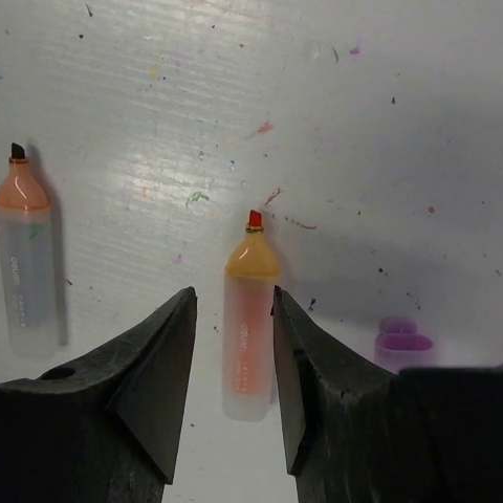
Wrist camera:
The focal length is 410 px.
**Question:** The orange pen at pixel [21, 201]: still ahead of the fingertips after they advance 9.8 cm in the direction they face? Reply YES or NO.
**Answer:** NO

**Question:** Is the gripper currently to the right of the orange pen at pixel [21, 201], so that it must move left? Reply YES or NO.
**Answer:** YES

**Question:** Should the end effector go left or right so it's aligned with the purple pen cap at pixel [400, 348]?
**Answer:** Right

